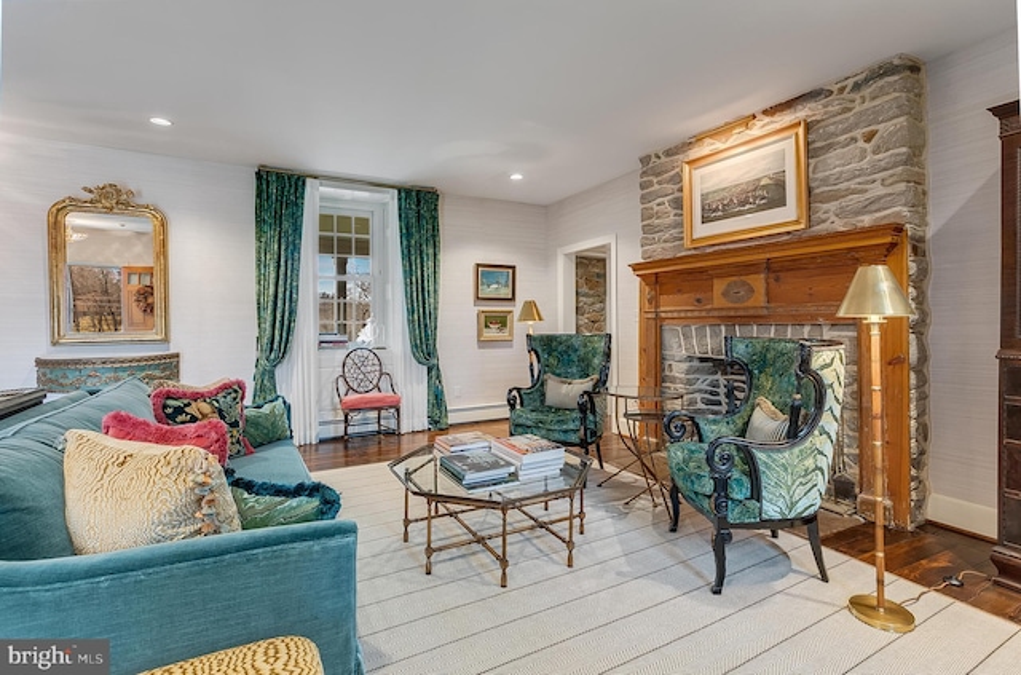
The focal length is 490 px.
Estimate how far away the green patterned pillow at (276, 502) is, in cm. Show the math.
Opposite edges: (231, 491), (341, 508)
True size ≈ 33.5 cm
Apparent size = √((341 - 231)² + (508 - 491)²) = 111 px
Distance = focal length · true size / apparent size = 490 · 33.5 / 111 = 147.9 cm
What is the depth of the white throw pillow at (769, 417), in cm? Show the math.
Opposite edges: (763, 396), (763, 442)
True size ≈ 24.1 cm
Apparent size = 442 - 396 = 46 px
Distance = focal length · true size / apparent size = 490 · 24.1 / 46 = 256.7 cm
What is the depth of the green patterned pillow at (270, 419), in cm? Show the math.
Opposite edges: (282, 396), (253, 448)
True size ≈ 37.5 cm
Apparent size = √((282 - 253)² + (448 - 396)²) = 60 px
Distance = focal length · true size / apparent size = 490 · 37.5 / 60 = 306.2 cm
